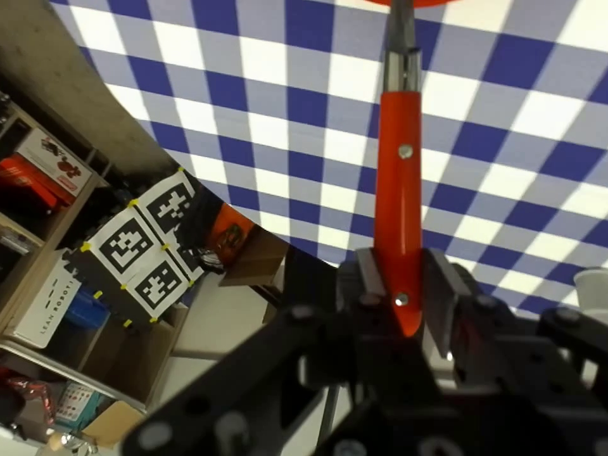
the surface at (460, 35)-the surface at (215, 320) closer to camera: The surface at (460, 35).
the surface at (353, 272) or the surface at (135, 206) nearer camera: The surface at (353, 272).
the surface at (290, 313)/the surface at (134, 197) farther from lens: The surface at (134, 197).
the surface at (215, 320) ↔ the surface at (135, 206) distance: 0.8 m.
